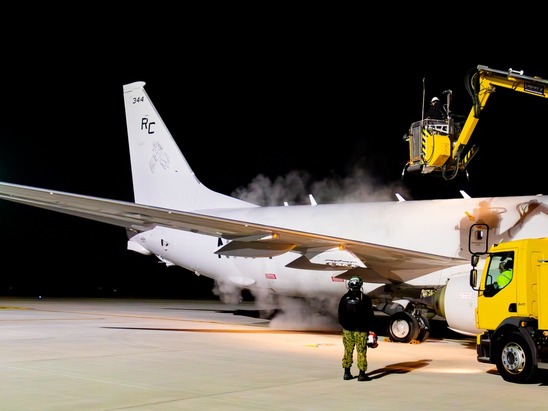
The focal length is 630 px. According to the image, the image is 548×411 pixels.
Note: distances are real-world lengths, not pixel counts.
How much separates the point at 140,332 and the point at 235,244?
3231 millimetres

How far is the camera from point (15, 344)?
12.2 m

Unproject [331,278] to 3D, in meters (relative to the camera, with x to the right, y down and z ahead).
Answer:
(1.56, 1.97, 16.79)

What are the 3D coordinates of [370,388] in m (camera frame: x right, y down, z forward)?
(1.24, 2.36, 8.06)

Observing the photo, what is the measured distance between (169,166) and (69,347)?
418 inches

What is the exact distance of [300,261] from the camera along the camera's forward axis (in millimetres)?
15567

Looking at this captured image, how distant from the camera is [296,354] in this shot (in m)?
11.7

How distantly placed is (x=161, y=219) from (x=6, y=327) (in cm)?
518

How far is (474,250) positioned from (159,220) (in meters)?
7.33

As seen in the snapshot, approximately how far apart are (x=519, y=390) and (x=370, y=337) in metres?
1.99

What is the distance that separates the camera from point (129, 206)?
13.5 meters

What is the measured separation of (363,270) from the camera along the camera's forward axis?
15.3 meters

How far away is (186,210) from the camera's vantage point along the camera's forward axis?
21.2 m

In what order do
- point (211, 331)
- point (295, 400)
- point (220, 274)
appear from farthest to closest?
point (220, 274), point (211, 331), point (295, 400)

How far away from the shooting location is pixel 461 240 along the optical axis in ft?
47.6

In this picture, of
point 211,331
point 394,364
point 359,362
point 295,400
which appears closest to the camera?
point 295,400

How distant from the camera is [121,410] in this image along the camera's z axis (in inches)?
253

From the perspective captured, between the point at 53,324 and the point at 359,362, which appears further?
the point at 53,324

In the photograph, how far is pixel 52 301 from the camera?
102ft

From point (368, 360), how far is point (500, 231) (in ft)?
16.2

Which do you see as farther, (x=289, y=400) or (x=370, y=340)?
(x=370, y=340)

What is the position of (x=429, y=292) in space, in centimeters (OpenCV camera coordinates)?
(361, 204, 1453)

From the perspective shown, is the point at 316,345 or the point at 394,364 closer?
the point at 394,364
